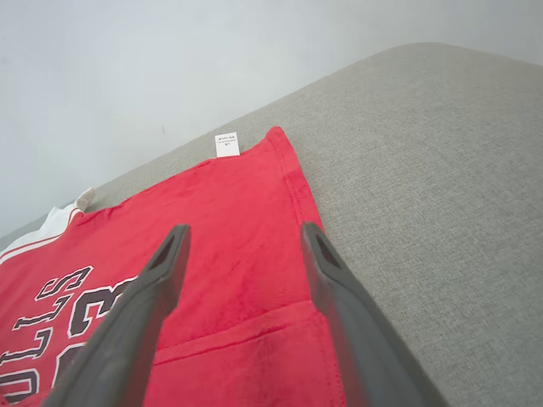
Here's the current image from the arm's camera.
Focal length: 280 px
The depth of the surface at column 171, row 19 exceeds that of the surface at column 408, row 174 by 11.3 inches.
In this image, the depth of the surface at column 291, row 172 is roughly 9.9 inches.
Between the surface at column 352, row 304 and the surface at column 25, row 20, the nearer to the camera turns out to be the surface at column 352, row 304.
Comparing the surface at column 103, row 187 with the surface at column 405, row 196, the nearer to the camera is the surface at column 405, row 196.
